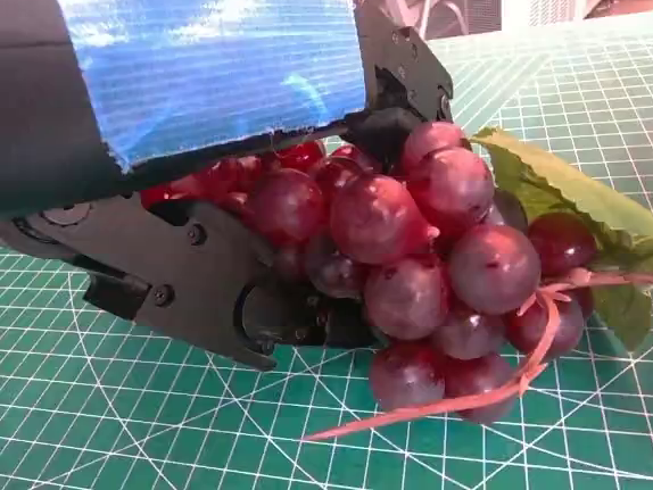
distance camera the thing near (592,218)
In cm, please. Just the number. 10.0
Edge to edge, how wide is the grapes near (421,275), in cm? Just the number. 1.8
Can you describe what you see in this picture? A black gripper with blue tape on it is around a bunch of reddish-purple grapes with a pinkish stem and green leaf, on a green mat.
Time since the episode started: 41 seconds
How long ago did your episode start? 41 seconds
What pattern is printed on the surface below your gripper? A grid of white lines
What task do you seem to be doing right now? I seem to be grasping a bunch of red grapes with my gripper.
